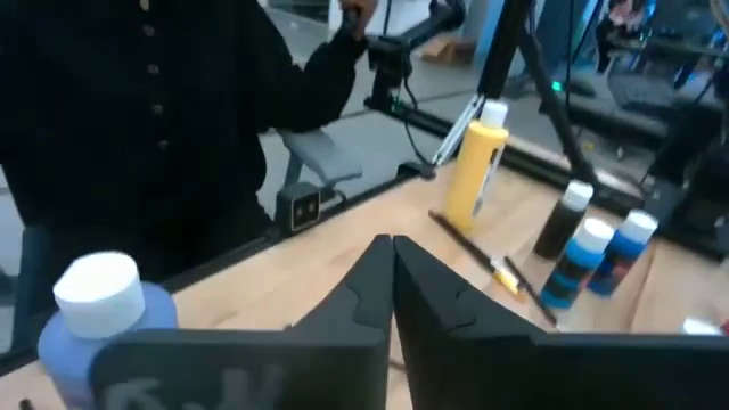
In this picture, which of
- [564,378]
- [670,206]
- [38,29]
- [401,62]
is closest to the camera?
[564,378]

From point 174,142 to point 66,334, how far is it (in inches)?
19.12

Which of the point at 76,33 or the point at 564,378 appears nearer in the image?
the point at 564,378

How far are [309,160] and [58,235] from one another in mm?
434

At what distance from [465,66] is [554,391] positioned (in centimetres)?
585.1

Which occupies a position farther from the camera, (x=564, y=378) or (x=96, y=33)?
(x=96, y=33)

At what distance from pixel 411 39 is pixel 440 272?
0.752 meters

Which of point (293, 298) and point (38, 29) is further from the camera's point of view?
point (38, 29)

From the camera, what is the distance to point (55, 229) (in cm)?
57.6

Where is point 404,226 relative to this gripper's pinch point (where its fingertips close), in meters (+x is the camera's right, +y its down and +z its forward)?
(0.046, 0.006, 0.376)

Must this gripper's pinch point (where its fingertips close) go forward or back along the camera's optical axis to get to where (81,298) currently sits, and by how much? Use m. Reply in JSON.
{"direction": "forward", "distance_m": 0.023}

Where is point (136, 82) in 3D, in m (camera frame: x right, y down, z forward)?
(-0.303, -0.168, 0.493)

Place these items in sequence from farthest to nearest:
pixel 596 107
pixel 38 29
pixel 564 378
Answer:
pixel 596 107
pixel 38 29
pixel 564 378

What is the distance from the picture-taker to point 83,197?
535 mm

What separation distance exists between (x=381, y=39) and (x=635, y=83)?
2.662 feet

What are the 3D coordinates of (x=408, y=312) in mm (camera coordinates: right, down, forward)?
(11, 24, 83)

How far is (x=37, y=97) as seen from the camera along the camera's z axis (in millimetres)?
442

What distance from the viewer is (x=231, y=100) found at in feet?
2.068

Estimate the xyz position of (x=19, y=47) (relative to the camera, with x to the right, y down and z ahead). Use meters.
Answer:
(-0.384, -0.180, 0.413)

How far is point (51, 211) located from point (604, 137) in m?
1.159

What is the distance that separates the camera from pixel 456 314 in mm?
62

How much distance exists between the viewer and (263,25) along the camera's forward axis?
64.5cm

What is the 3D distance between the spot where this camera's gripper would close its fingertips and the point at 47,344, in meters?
0.137

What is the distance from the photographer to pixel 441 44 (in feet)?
16.647

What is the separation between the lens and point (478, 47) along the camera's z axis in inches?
205.51

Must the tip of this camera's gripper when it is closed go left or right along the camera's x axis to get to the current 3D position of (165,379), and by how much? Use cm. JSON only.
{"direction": "left", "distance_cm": 3.0}

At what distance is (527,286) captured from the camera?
413 millimetres
